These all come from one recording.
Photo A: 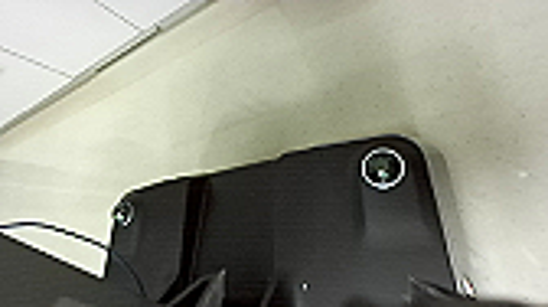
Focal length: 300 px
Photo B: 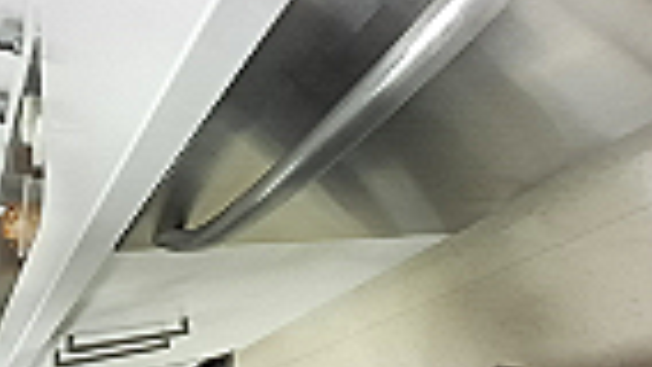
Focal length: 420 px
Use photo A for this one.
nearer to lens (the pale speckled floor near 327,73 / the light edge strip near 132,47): the pale speckled floor
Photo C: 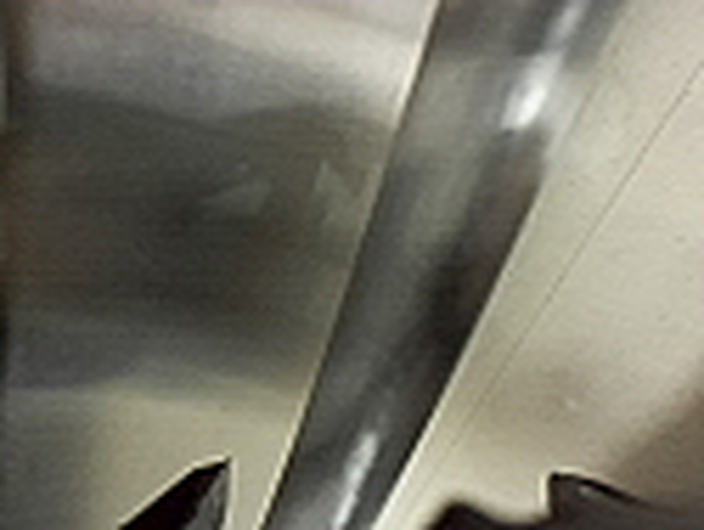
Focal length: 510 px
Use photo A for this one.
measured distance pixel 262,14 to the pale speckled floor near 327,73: 330 millimetres
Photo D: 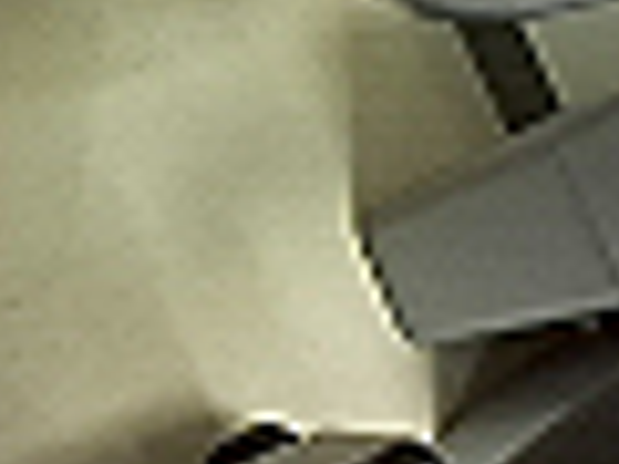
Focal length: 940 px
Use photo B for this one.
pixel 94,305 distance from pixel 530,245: 849 millimetres
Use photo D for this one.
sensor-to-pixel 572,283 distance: 1113 millimetres
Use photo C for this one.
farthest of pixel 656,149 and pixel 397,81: pixel 656,149
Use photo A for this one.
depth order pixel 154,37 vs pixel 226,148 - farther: pixel 154,37
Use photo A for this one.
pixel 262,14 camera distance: 942 millimetres
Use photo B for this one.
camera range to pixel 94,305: 642 millimetres
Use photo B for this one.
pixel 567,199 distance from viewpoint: 867 millimetres
